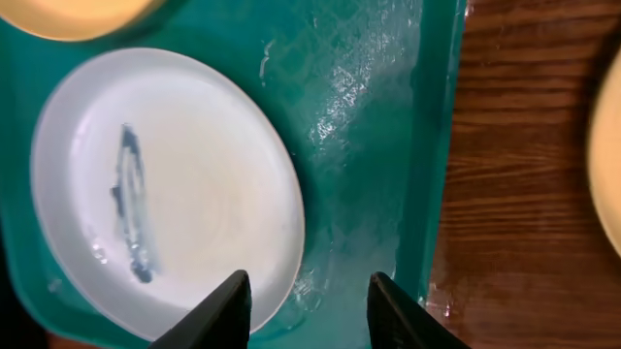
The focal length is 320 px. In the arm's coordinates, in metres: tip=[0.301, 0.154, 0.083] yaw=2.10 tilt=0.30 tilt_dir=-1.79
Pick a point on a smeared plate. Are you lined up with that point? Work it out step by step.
Smeared plate: pixel (167, 194)
Going straight down, the gripper lands at: (343, 201)
Gap right in the picture ≈ -0.115 m
Gap up in the picture ≈ -0.005 m, ignoring height (the point only appears above the landing spot because of the viewpoint)
Picture right, in the arm's axes = (cos(yaw), sin(yaw)) = (cos(2.10), sin(2.10)) = (-0.505, 0.863)
Picture up, in the arm's axes = (-sin(yaw), cos(yaw)) = (-0.863, -0.505)
Move = gap right · picture right + gap up · picture up = -0.115 · (-0.505, 0.863) + (-0.005) · (-0.863, -0.505) = (0.062, -0.097) m
Goal = tip + move = (0.301, 0.154) + (0.062, -0.097) = (0.363, 0.057) m
Length of the move = √(0.062² + (-0.097)²) = 0.115 m
Lined up (within 0.02 m)? 0.115 ≥ 0.02, so no
